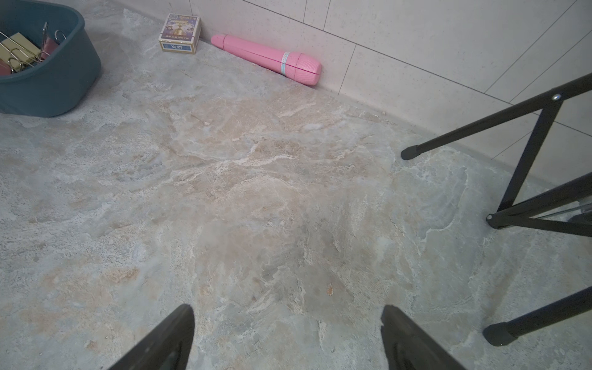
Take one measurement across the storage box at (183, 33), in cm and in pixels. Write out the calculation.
Actual size ≈ 6.8 cm
Edge pixels: (161, 31), (198, 35)
Apparent size = sqrt((198 - 161)^2 + (35 - 31)^2) = 37 px
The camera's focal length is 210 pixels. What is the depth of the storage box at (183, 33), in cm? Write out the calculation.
Distance from the camera = focal length * actual size / apparent size = 210 * 6.8 / 37 = 38.6 cm
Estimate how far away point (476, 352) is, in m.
0.23
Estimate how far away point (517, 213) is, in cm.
26.0
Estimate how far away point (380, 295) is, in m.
0.24
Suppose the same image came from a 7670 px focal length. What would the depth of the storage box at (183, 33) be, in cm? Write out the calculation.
Distance from the camera = focal length * actual size / apparent size = 7670 * 6.8 / 37 = 1409.6 cm
